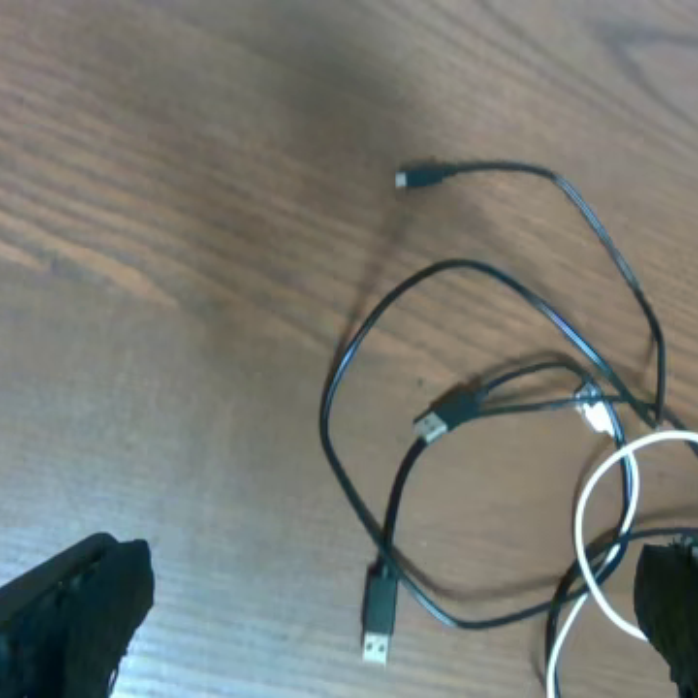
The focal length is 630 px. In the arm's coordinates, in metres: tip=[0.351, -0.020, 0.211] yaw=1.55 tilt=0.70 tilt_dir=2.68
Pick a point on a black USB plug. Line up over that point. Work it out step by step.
Black USB plug: at (380, 582)
Spot straight below the gripper: (241, 489)
Gap right in the image ≈ 0.070 m
Gap up in the image ≈ -0.046 m
Image right, in the arm's axes = (cos(yaw), sin(yaw)) = (cos(1.55), sin(1.55)) = (0.021, 1.000)
Image up, in the arm's axes = (-sin(yaw), cos(yaw)) = (-1.000, 0.021)
Move = gap right · image right + gap up · image up = 0.070 · (0.021, 1.000) + (-0.046) · (-1.000, 0.021) = (0.047, 0.069) m
Target = tip + move = (0.351, -0.020) + (0.047, 0.069) = (0.398, 0.049) m
Length of the move = √(0.047² + 0.069²) = 0.083 m
Lined up before moving (within 0.02 m)? 0.083 ≥ 0.02, so no
